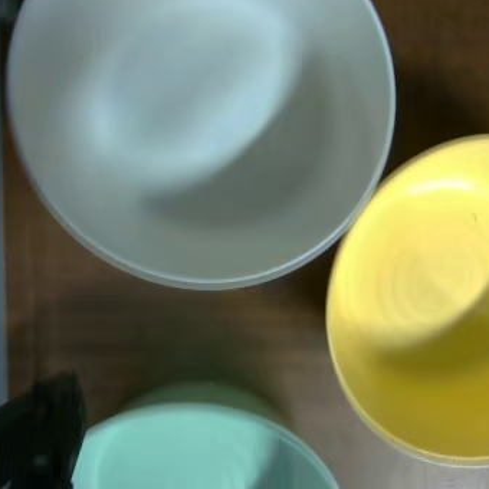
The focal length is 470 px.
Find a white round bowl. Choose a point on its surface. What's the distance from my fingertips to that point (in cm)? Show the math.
Where the fingertips would meet: at (296, 399), depth ≈ 9.5 cm
White round bowl: at (202, 79), depth ≈ 19.0 cm
Ahead = object depth - fingertip depth = 19.0 - 9.5 = 9.5 cm
Right of the fingertips ≈ -3.9 cm
Down from the fingertips ≈ -9.5 cm
Straight-line distance = √(ahead² + right² + down²) = √(9.5² + (-3.9)² + (-9.5)²) = 14.0 cm
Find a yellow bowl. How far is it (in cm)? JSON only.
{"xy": [485, 292], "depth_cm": 21.4}
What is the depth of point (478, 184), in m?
0.205
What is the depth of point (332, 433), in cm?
21.4
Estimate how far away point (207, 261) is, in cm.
16.9
